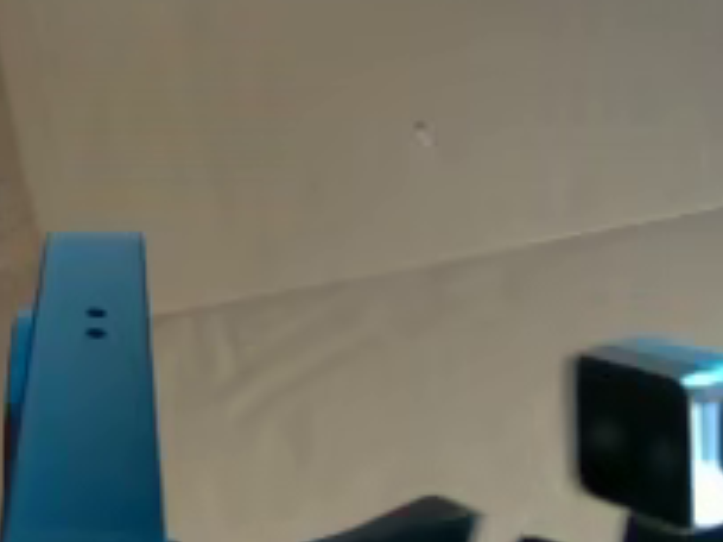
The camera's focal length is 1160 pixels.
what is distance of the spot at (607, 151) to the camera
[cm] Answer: 99.6 centimeters
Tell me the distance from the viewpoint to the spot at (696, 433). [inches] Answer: 12.5 inches
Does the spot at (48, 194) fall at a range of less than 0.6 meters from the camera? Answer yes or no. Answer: no
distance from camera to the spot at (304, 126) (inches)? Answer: 39.7 inches
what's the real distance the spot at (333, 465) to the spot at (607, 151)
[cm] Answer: 34.5 centimeters
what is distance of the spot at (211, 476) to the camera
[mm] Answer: 1044 millimeters
